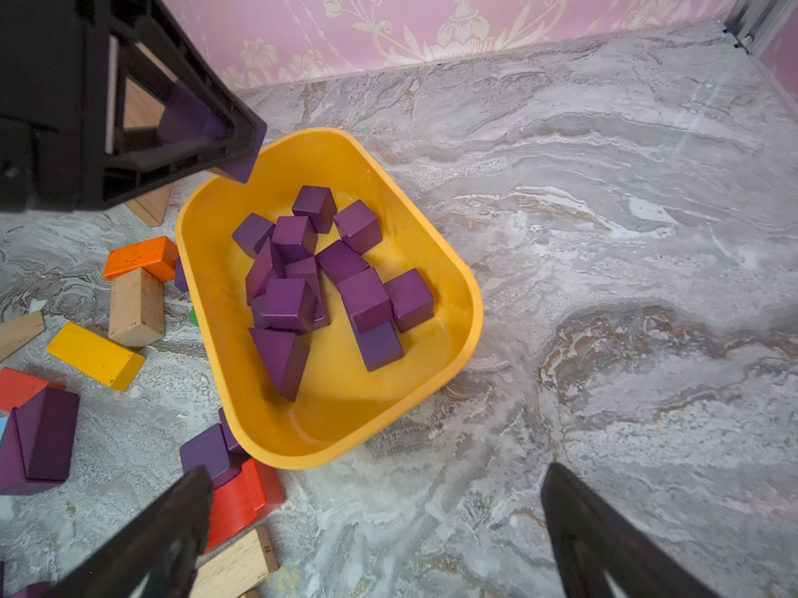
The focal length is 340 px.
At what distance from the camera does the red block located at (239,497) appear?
about 21.6 centimetres
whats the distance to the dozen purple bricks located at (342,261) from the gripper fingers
about 20.3 centimetres
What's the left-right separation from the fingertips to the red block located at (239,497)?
left 8.6 centimetres
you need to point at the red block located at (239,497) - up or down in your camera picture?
down
